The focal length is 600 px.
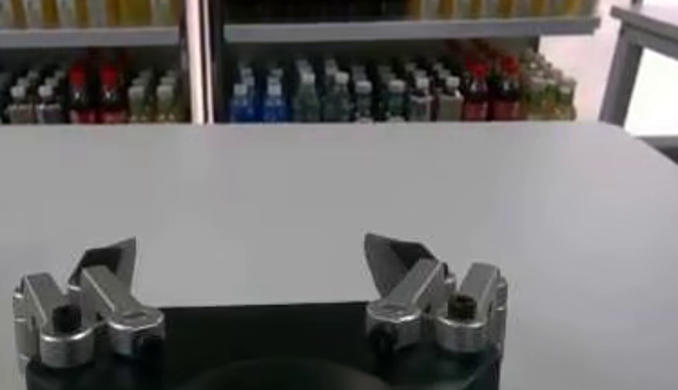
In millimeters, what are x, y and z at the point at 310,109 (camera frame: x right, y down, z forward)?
(-69, -201, 1395)

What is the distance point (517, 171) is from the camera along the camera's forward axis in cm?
54.5

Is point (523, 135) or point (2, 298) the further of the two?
point (523, 135)

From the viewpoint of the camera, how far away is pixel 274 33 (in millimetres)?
1300

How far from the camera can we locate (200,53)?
4.009 feet

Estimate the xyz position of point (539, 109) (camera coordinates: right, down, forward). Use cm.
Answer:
(45.8, -19.9, 142.8)

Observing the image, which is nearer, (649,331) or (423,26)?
(649,331)

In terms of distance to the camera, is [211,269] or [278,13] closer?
[211,269]

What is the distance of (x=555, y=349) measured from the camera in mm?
353

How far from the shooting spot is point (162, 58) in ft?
4.905

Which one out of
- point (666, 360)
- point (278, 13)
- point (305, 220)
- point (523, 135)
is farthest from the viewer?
point (278, 13)

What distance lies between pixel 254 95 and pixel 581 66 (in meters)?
1.013

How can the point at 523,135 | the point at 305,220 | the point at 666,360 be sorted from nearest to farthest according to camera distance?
the point at 666,360 → the point at 305,220 → the point at 523,135

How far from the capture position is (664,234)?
46.2 centimetres

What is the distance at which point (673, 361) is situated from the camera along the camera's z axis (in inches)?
13.71

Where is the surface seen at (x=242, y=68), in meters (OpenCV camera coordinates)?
(-0.251, -0.327, 1.496)

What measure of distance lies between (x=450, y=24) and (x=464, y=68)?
6.62 inches

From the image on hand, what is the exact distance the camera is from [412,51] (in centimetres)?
158.4

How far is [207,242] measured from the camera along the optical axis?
0.424 meters

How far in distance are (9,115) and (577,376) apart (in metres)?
1.353

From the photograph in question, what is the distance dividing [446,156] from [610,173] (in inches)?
5.45

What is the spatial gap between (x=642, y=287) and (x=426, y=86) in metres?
1.049

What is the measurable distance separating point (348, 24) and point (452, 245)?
96.4 centimetres
